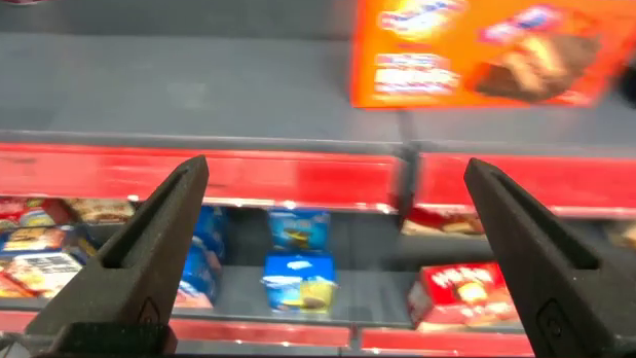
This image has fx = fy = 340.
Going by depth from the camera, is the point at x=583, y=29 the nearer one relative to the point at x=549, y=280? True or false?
false
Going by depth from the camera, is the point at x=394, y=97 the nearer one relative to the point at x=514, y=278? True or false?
false
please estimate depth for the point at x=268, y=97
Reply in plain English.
The scene depth at the point at x=268, y=97 is 264 millimeters.
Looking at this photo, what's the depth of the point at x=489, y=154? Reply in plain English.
From the lens, the point at x=489, y=154 is about 231 millimeters away.
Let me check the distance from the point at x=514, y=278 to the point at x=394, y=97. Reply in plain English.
Taking depth into account, the point at x=514, y=278 and the point at x=394, y=97 are 179 millimeters apart.
